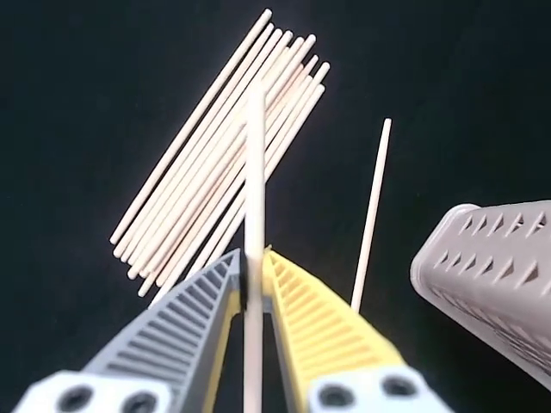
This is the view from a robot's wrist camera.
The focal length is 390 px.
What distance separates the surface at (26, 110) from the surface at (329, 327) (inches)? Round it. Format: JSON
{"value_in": 11}

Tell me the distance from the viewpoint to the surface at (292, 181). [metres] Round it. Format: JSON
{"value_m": 0.28}

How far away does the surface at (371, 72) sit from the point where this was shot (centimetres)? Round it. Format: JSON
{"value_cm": 28}

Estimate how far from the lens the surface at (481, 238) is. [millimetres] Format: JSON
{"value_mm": 212}

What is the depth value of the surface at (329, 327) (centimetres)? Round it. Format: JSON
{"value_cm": 10}

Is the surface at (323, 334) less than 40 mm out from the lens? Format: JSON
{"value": false}

